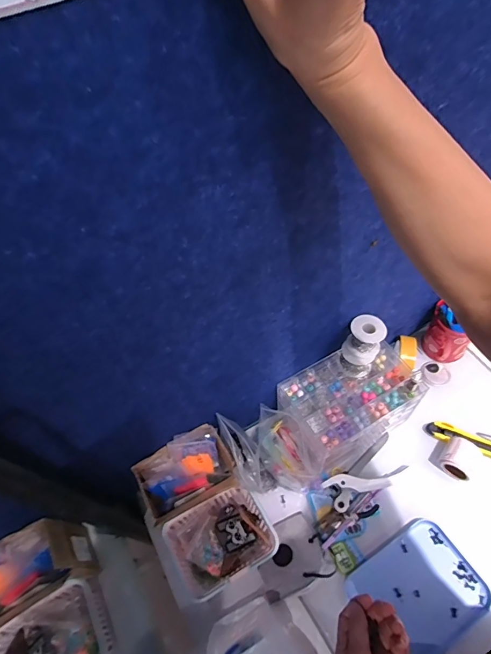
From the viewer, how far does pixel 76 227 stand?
0.30 m

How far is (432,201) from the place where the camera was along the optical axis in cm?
29.5

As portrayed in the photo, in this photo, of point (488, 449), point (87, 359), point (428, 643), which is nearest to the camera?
point (87, 359)

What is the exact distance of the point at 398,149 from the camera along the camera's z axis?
0.920 feet

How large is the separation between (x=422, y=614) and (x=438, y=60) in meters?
0.72

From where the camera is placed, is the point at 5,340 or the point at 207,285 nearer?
the point at 5,340

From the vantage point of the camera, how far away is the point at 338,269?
520 millimetres

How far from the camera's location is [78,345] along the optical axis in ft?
1.27

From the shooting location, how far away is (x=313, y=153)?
361 millimetres

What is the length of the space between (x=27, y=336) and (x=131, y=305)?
9.2cm

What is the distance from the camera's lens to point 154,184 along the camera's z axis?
1.003ft

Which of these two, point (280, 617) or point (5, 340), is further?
point (280, 617)

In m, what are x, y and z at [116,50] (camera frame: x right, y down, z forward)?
(-0.074, -0.158, 0.234)

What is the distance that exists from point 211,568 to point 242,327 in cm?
39.5

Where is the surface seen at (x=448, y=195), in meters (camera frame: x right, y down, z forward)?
(0.147, -0.095, 0.292)

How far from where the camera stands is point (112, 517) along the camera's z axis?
0.65 metres

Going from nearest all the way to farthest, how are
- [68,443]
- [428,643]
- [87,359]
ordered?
[87,359], [68,443], [428,643]

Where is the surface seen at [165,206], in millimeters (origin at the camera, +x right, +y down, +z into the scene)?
(-64, -96, 324)

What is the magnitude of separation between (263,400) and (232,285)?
319 millimetres

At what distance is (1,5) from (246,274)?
28.7 centimetres

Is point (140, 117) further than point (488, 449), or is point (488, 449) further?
point (488, 449)

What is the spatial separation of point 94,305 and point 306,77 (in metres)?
0.24

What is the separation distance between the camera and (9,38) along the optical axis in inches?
8.14
